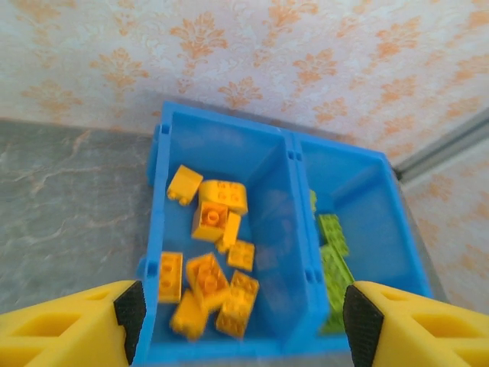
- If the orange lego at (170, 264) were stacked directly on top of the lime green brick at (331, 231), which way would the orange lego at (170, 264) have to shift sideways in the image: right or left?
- right
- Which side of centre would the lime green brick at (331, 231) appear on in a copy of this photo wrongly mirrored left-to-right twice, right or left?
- right
